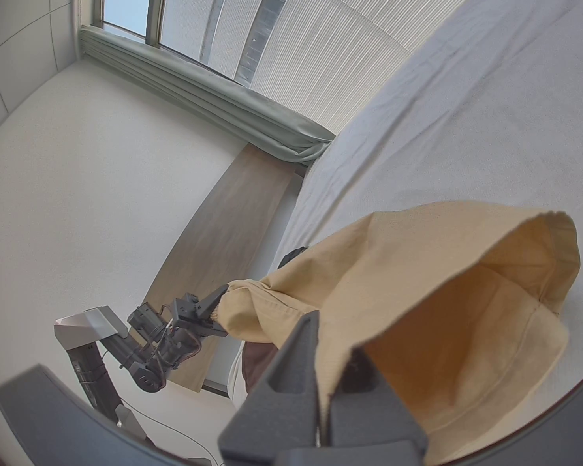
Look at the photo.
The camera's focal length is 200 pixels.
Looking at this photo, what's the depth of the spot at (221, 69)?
Maybe 1.127 meters.
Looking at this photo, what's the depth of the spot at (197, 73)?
Maybe 1.039 meters.
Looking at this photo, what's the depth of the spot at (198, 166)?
Maybe 1.221 meters.
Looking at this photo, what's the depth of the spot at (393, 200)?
Maybe 0.364 meters.
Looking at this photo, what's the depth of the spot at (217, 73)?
Maybe 1.144 meters.
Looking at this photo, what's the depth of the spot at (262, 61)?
Maybe 1.016 meters.
